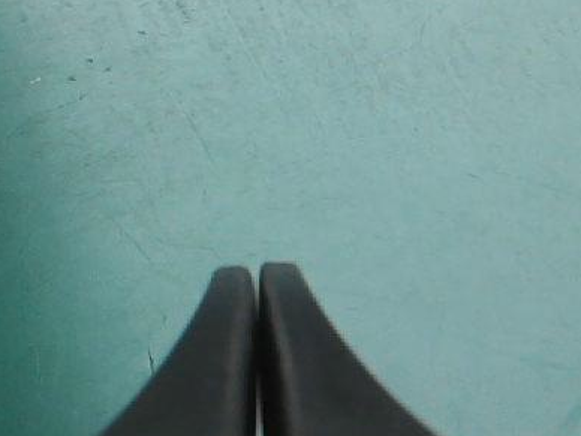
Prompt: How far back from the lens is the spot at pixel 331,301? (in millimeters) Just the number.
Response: 250

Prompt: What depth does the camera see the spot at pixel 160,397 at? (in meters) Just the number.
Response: 0.082

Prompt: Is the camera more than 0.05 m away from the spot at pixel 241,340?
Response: Yes

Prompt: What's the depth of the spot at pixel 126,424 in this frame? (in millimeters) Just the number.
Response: 77

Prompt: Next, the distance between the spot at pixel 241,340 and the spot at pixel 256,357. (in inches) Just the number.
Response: 0.3

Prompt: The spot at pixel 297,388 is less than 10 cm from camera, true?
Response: Yes

